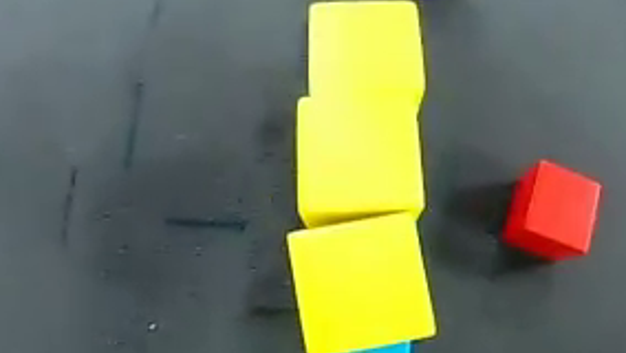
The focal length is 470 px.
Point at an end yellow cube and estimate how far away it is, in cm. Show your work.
Location: (367, 43)
Endpoints: (309, 54), (422, 54)
Size in the image = 422 - 309 = 113 px
True size ≈ 3.0 cm
Depth = focal length * true size / size in the image = 470 * 3.0 / 113 = 12.5 cm
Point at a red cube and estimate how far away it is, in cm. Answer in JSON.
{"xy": [552, 215], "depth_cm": 17.4}
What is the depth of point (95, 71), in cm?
21.4
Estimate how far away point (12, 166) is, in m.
0.202
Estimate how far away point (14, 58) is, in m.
0.216
